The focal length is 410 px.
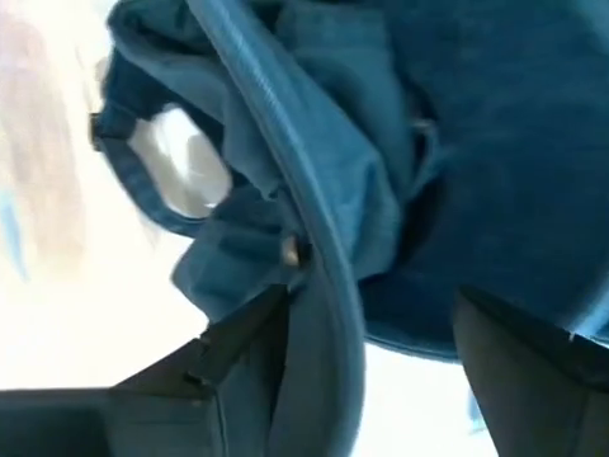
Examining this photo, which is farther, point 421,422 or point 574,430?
point 421,422

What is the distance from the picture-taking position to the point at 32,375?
262 millimetres

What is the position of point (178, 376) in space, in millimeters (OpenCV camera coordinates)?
(-18, 22, 62)

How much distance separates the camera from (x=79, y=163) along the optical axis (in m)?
0.235

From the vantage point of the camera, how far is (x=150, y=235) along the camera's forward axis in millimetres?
248

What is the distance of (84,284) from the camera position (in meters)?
0.252

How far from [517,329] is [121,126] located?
8.10 inches

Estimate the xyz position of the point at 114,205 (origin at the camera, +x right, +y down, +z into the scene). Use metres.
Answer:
(-0.107, -0.013, 0.242)

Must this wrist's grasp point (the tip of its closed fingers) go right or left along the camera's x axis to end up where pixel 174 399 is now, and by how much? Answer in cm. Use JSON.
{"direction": "left", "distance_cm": 3.4}

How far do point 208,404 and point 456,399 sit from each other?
10.48 inches

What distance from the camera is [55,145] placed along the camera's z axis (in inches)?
9.11

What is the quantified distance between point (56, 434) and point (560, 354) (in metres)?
0.069

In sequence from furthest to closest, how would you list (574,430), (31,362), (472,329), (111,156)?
(31,362) → (111,156) → (472,329) → (574,430)

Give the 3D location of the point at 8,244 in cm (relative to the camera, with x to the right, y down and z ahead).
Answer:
(-16.4, 0.9, 24.2)

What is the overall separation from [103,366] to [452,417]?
0.232 m

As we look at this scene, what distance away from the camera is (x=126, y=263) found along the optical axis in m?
0.251

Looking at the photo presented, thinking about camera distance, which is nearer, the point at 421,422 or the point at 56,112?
the point at 56,112

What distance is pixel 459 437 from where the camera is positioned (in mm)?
280

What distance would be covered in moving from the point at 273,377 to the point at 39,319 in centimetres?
22.5

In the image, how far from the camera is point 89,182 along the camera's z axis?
238mm

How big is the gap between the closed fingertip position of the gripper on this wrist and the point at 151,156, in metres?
0.161

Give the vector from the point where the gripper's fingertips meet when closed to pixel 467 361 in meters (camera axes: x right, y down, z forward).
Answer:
(0.018, 0.012, -0.015)

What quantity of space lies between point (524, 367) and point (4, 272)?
0.892ft

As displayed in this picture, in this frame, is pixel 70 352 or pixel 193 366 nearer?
pixel 193 366

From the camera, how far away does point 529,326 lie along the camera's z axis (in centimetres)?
7.5

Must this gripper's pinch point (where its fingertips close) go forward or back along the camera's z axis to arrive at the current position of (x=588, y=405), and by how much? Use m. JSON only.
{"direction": "back", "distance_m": 0.053}

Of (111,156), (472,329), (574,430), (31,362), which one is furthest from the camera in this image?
(31,362)
